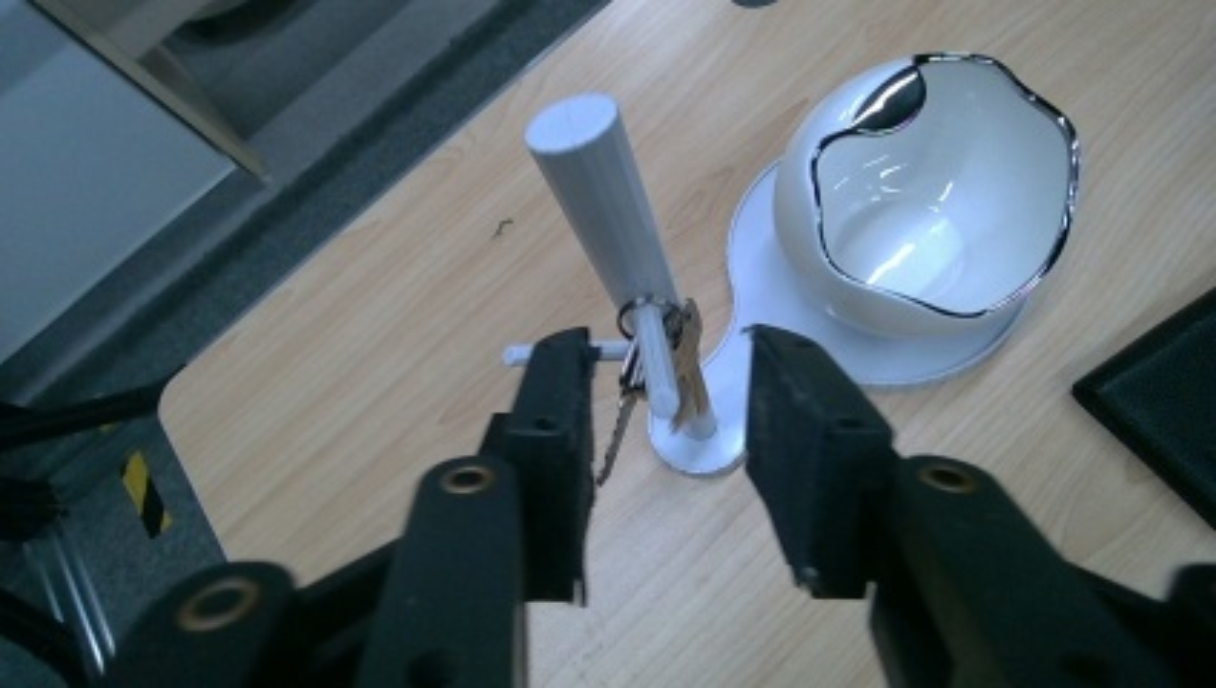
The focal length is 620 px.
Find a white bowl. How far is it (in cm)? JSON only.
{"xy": [927, 193], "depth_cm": 35.4}
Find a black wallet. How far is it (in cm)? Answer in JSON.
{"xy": [1145, 394], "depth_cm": 30.0}
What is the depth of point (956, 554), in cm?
5.8
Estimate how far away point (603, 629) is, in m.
0.33
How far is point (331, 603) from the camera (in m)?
0.07
